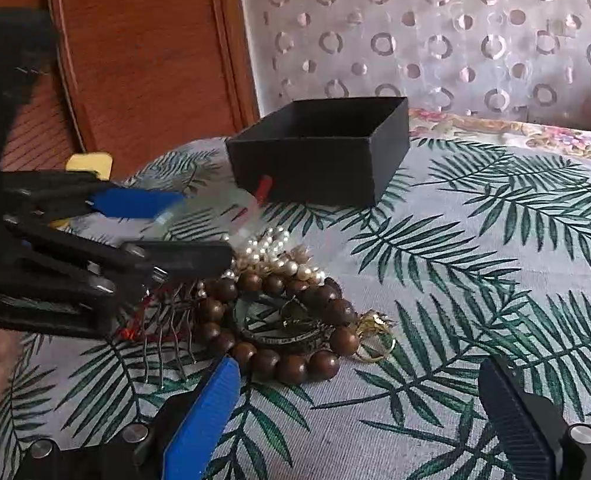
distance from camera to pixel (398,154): 31.1 cm.
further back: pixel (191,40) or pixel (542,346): Pixel (191,40).
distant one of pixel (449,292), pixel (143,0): Pixel (143,0).
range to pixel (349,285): 20.5 cm.
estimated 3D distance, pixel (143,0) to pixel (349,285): 118.4 cm.
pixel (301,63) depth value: 213.2 cm.
